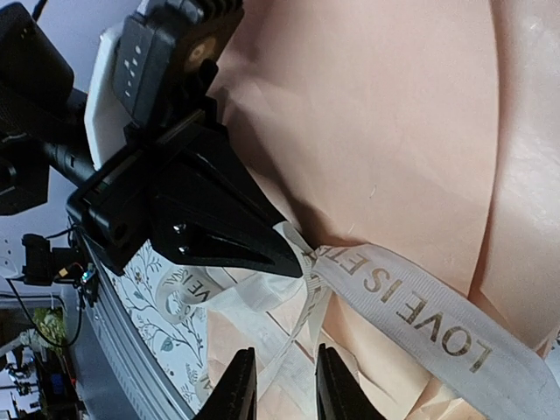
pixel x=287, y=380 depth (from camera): 15 centimetres
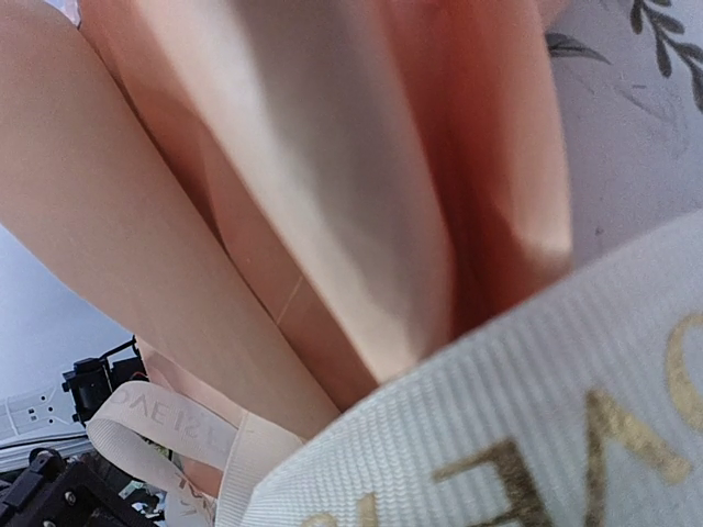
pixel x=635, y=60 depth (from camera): 5 centimetres
